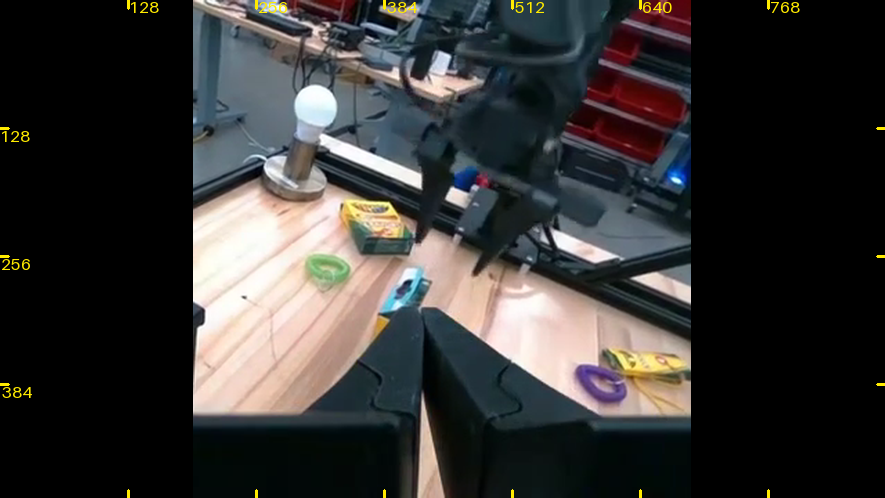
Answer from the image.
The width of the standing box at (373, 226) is 8 cm.
